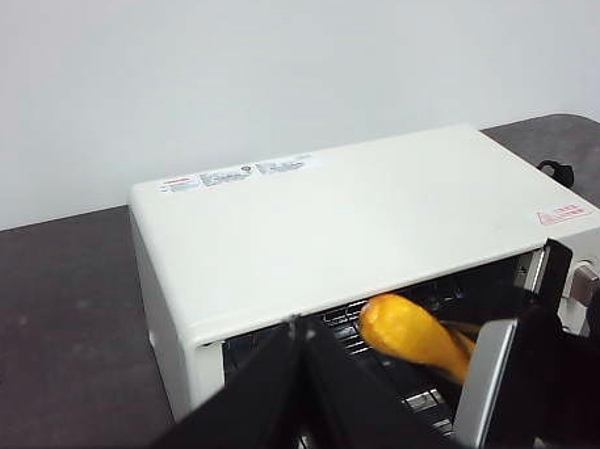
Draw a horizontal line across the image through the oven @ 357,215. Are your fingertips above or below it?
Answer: The fingertips appear below the oven @ 357,215 in the image.
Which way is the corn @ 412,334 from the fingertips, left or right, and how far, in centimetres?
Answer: The side offset from the fingertips to the corn @ 412,334 works out to 6.4 centimetres right.
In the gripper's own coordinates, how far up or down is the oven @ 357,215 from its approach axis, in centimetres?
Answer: In the gripper's own frame, the vertical correction needed to align with the oven @ 357,215 is 9.8 centimetres down.
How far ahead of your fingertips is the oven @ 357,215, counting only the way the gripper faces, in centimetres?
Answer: Projected onto the approach axis, the distance from the fingertips to the oven @ 357,215 comes to 34.6 centimetres.
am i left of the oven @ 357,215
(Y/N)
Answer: Y
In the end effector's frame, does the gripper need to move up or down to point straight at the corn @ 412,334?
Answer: In the gripper's own frame, the vertical direction toward the corn @ 412,334 is down.
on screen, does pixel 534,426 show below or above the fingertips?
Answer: Pixel 534,426 appears below the fingertips in the photo.
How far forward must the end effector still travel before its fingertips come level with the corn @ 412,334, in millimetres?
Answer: To be level with the corn @ 412,334, the gripper must still advance 200 millimetres.
